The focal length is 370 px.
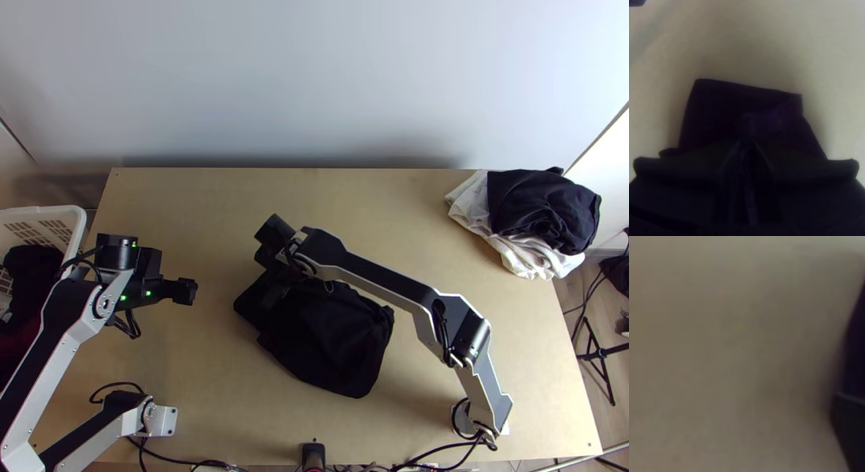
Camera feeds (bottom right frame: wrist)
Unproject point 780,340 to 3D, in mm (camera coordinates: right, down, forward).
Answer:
(24, -10, 260)

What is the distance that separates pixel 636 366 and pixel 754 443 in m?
0.094

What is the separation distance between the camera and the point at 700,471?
23.3 centimetres

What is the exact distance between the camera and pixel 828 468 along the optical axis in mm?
250

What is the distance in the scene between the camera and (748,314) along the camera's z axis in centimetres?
25.9

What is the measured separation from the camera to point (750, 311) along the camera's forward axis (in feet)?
0.853

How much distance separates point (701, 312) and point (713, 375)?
4.5 centimetres

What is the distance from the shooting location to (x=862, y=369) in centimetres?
25.9

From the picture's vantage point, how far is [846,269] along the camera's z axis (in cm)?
28.3

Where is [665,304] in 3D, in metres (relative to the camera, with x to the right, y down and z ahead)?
(-0.057, -0.034, 0.249)

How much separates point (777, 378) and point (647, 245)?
0.135 m

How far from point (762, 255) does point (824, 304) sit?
60 mm

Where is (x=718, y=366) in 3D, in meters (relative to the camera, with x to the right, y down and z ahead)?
(-0.019, 0.009, 0.248)

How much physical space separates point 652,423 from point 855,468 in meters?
0.164

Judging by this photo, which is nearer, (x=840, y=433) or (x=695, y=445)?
(x=840, y=433)

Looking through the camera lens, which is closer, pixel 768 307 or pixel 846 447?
pixel 846 447

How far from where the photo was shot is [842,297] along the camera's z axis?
0.277 meters

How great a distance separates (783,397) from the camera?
25.3 cm

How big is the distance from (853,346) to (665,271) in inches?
5.86

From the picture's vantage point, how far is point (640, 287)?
24.7 cm

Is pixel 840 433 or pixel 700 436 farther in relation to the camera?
pixel 700 436
